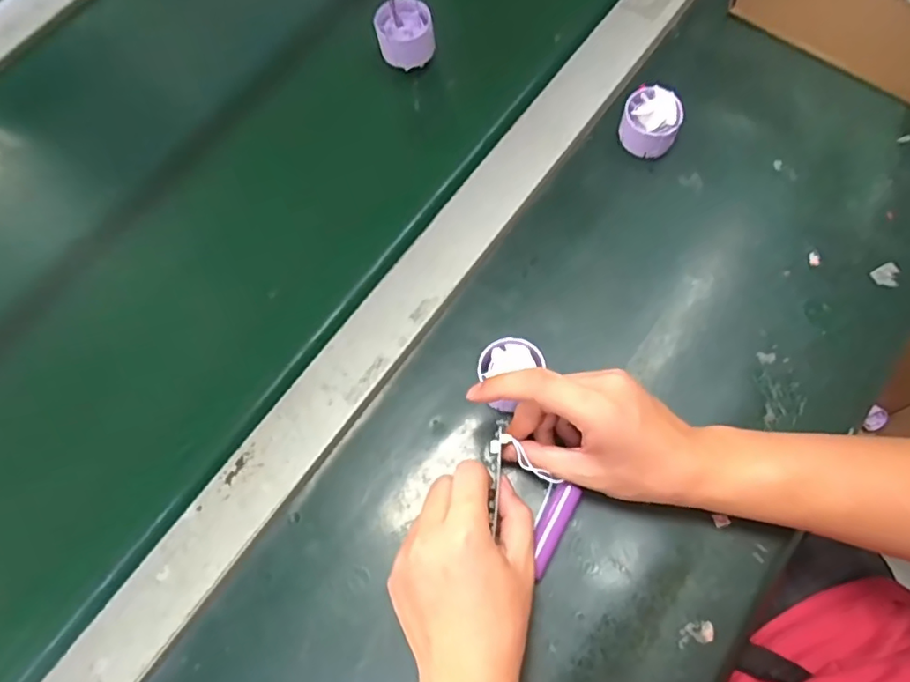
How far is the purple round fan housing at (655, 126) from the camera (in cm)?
47.1
